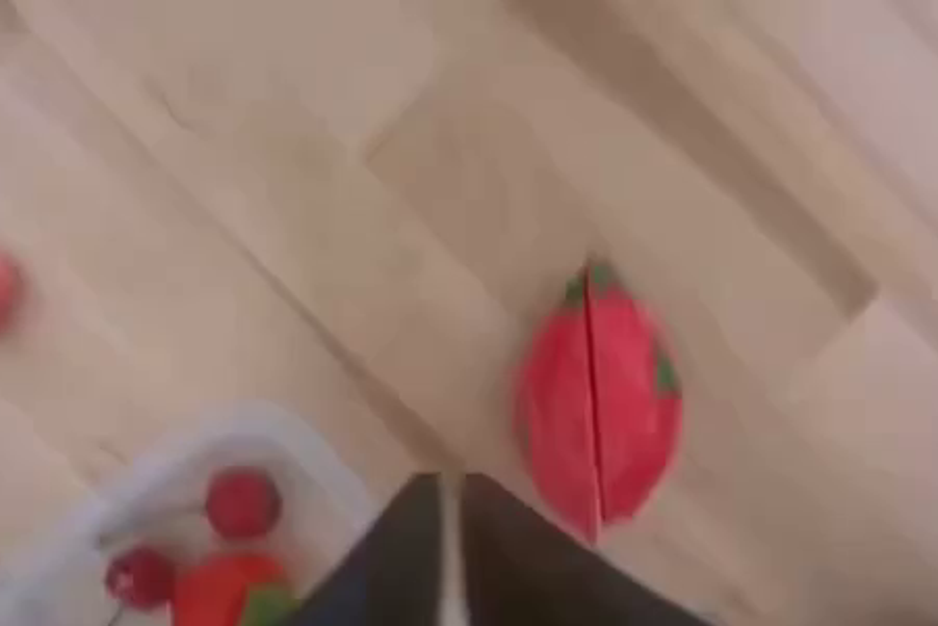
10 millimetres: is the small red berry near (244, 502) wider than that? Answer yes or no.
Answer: yes
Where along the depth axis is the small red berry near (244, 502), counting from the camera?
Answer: It's roughly 216 millimetres from the lens.
